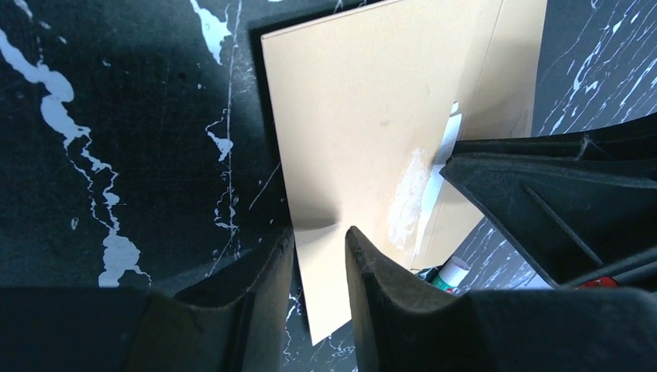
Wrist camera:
### How long is a straight line from the fingertips to the envelope located at (368,77)? Give it in metres. A rough figure will do. Tell me briefly.
It's 0.07 m.

